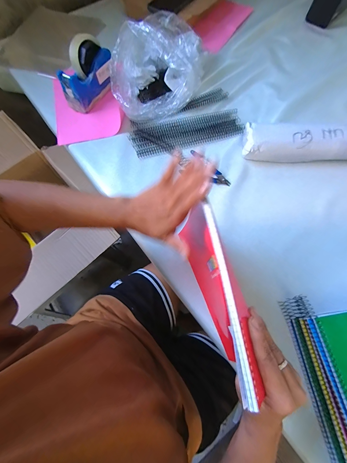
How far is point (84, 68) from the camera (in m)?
0.500
